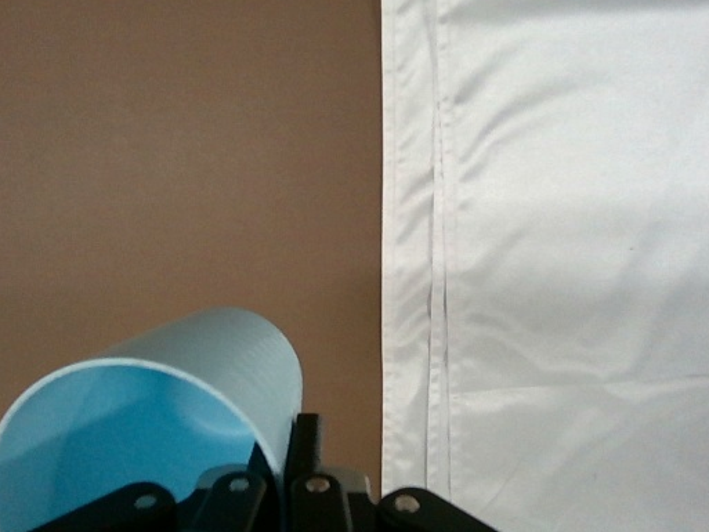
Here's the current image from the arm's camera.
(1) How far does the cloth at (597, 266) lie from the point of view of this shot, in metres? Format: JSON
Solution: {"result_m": 0.482}
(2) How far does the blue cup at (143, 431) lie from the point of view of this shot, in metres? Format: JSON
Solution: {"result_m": 0.191}
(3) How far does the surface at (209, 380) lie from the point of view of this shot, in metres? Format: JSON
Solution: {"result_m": 0.125}
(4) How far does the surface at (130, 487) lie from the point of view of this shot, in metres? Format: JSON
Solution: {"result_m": 0.112}
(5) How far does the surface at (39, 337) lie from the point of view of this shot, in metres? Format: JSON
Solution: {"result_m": 0.483}
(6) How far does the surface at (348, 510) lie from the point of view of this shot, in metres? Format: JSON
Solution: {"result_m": 0.112}
